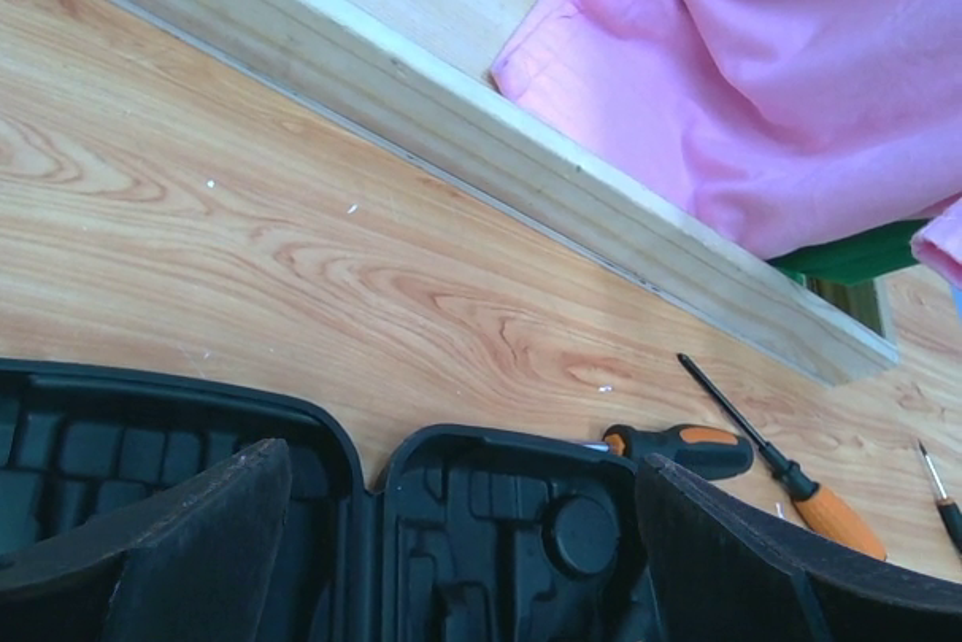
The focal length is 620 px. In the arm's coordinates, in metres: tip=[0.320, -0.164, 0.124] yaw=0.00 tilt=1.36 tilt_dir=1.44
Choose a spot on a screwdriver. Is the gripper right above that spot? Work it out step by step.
Screwdriver: at (810, 507)
Going straight down, the gripper lands at: (338, 528)
Error right in the picture ~ 0.311 m
Error up in the picture ~ 0.055 m
Picture right, in the arm's axes = (cos(yaw), sin(yaw)) = (cos(0.00), sin(0.00)) = (1.000, 0.000)
Picture up, in the arm's axes = (-sin(yaw), cos(yaw)) = (0.000, 1.000)
Move = error right * picture right + error up * picture up = 0.311 * (1.000, 0.000) + 0.055 * (0.000, 1.000) = (0.311, 0.055) m
Goal = tip + move = (0.320, -0.164) + (0.311, 0.055) = (0.631, -0.109) m
Length of the move = sqrt(0.311**2 + 0.055**2) = 0.316 m
Lined up (within 0.02 m)? 0.316 >= 0.02, so no
